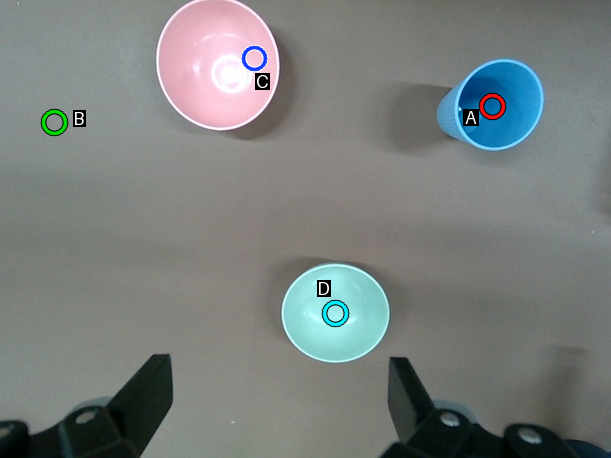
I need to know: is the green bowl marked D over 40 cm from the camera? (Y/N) Y
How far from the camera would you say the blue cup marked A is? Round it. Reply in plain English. Close to 42 cm.
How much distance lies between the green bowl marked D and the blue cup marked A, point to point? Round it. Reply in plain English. Approximately 33 cm.
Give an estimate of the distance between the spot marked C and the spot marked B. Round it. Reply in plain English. Estimated: 28 cm.
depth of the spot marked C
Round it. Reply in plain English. About 43 cm from the camera.
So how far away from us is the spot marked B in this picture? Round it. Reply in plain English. I'd estimate 48 cm.
